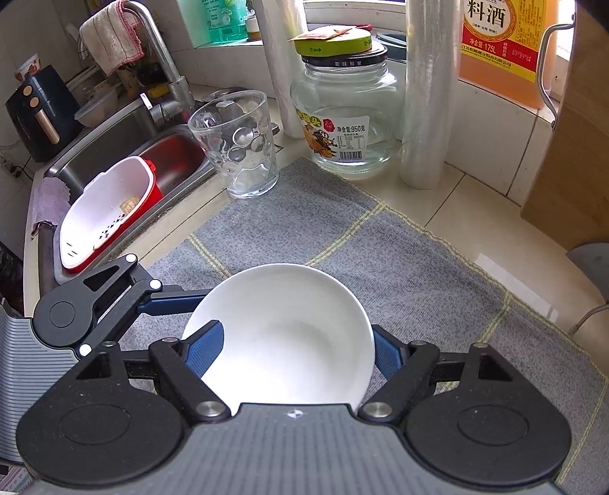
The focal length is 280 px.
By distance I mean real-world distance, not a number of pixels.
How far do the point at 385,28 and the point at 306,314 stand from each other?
1.371 feet

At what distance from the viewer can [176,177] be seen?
419 mm

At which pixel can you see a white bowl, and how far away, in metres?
(289, 335), 0.161 metres

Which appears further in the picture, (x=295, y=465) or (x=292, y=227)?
(x=292, y=227)

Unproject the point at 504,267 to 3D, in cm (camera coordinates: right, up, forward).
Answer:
(18.8, -0.6, 20.4)

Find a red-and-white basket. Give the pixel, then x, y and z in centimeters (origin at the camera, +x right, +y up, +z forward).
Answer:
(107,213), at (-34.8, 8.6, 43.9)

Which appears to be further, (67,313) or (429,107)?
(429,107)

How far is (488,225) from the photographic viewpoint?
0.231 m

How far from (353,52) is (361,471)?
0.268 metres

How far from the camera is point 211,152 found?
249mm

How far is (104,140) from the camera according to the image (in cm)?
64.8

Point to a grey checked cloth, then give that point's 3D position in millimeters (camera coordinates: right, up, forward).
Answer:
[343,236], at (43, 21, 250)

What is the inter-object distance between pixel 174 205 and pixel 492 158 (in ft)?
1.221

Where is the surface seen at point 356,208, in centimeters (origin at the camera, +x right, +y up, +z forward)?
(5.7, 4.8, 25.7)

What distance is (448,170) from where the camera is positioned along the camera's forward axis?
0.921 ft

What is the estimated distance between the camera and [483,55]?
0.165 meters

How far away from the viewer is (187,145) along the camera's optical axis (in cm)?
43.5

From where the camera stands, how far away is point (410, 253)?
226mm

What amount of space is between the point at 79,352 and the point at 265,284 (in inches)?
4.47

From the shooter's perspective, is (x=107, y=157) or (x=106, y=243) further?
(x=107, y=157)
